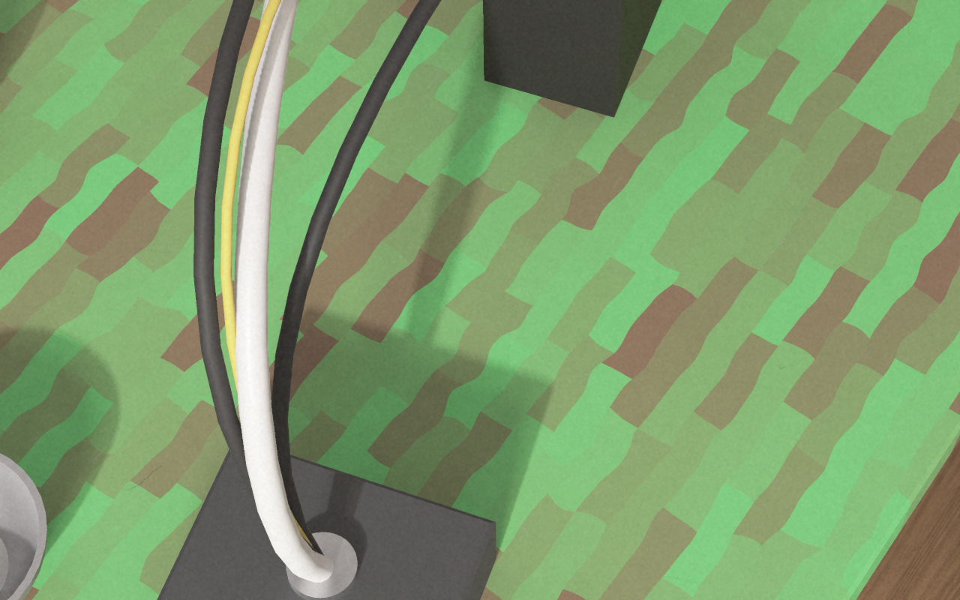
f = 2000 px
What depth does the camera see the spot at (929,514) at?
(A) 75 centimetres
(B) 257 centimetres
(C) 170 centimetres
(D) 113 centimetres
C
Checking: how far is the spot at (270,487) from my camera right now?
(A) 67 centimetres
(B) 135 centimetres
(C) 273 centimetres
A
From the camera's point of view, which is nearer: the spot at (490,35) or the spot at (266,541)?
(A) the spot at (490,35)
(B) the spot at (266,541)
B
Length of the straight line joining the spot at (270,487) and the spot at (266,541)?
(A) 10 centimetres
(B) 21 centimetres
(C) 46 centimetres
A
Which one is deeper in the image, the spot at (208,0) or the spot at (205,504)?
(A) the spot at (208,0)
(B) the spot at (205,504)
A
Any idea how far the spot at (490,35) is from the spot at (208,0)?
(A) 28 centimetres
(B) 15 centimetres
(C) 54 centimetres
(D) 103 centimetres
B
How far is it from the spot at (205,504) over to the spot at (299,517)?
(A) 4 centimetres
(B) 6 centimetres
(C) 9 centimetres
B
